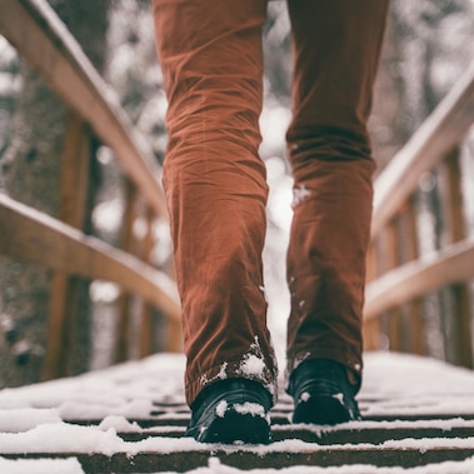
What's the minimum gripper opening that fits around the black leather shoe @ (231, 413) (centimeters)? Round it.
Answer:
12 cm
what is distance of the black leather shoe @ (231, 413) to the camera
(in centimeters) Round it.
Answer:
103 cm
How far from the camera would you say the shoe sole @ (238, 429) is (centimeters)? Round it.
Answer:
103 cm
